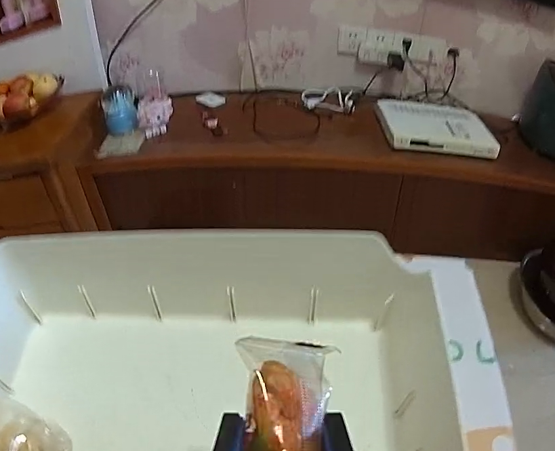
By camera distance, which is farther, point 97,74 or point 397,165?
point 97,74

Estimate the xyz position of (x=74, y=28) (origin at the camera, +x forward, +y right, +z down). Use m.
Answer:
(1.056, -0.597, -0.634)

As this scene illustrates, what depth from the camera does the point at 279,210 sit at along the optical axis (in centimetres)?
116.5

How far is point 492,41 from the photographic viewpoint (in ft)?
3.730

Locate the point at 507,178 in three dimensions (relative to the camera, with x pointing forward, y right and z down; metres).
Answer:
(1.029, 0.630, -0.159)

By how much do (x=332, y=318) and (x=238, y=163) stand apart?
31.54 inches

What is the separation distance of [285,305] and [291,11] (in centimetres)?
111.5

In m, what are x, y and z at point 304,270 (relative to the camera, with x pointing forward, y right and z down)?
(0.276, 0.018, 0.030)

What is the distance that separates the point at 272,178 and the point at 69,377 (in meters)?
0.863

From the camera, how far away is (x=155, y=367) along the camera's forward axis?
11.01 inches

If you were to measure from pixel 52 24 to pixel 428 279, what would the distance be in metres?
1.298

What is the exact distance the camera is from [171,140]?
3.650ft

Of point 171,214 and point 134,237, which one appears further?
point 171,214

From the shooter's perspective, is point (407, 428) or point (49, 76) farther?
point (49, 76)

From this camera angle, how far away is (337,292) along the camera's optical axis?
11.28 inches

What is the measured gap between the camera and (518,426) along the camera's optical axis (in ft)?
2.804

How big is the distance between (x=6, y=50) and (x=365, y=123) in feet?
3.803

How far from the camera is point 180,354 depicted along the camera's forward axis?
0.945 feet

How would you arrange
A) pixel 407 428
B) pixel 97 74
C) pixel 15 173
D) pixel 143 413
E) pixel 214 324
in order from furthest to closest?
1. pixel 97 74
2. pixel 15 173
3. pixel 214 324
4. pixel 143 413
5. pixel 407 428

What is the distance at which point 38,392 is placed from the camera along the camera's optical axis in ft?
0.855

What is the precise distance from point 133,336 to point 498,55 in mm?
1382

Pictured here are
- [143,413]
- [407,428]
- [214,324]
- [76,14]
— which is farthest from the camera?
[76,14]

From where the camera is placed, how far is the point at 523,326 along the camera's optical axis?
108.6 cm
